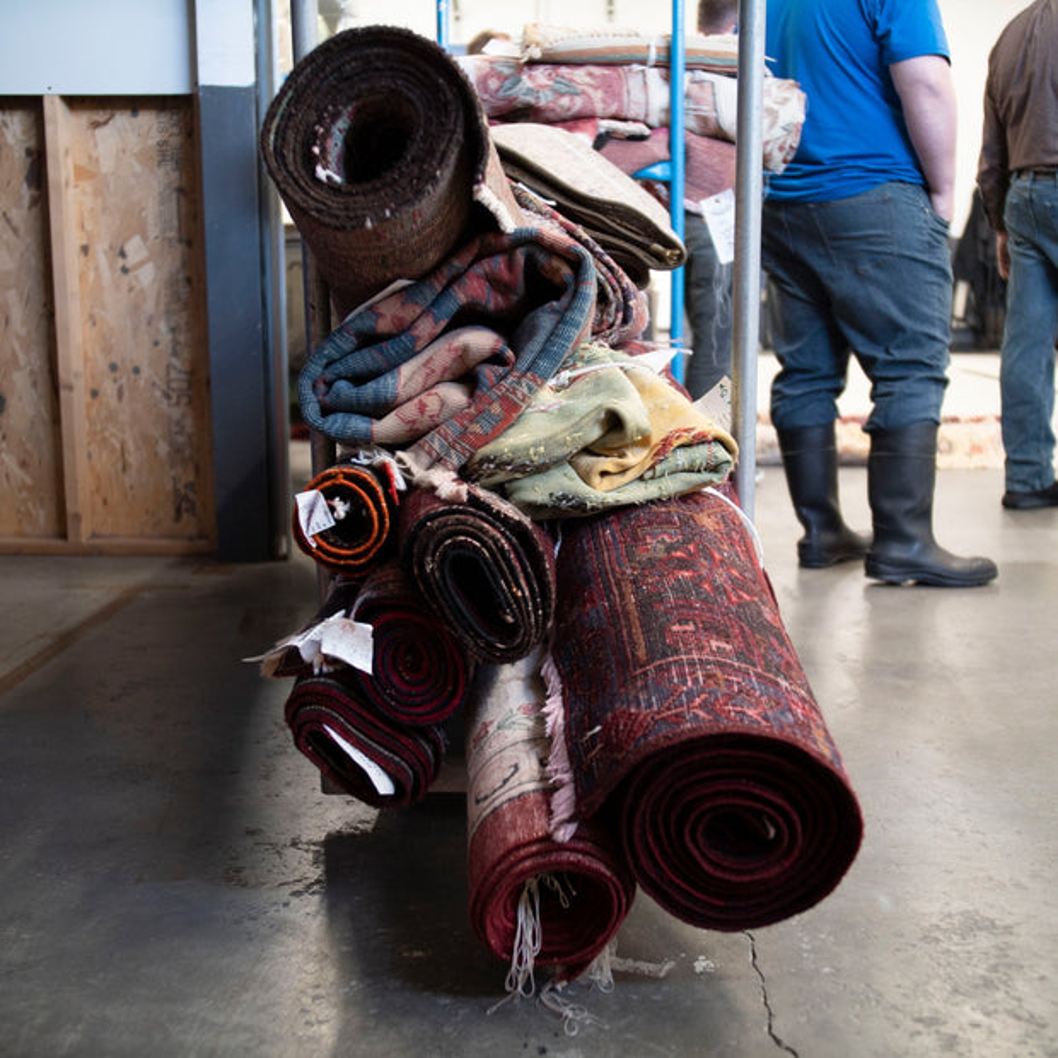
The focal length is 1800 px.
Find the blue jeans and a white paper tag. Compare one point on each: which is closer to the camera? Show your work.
Blue jeans: pixel (859, 304), depth ~ 407.5 cm
White paper tag: pixel (722, 224), depth ~ 361.7 cm
Compare the depths: 361.7 < 407.5
Closer: white paper tag
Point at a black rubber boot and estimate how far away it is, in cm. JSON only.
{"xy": [912, 514], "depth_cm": 412.1}
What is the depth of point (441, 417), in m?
2.624
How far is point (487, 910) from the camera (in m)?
2.359
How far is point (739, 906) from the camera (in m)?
2.343
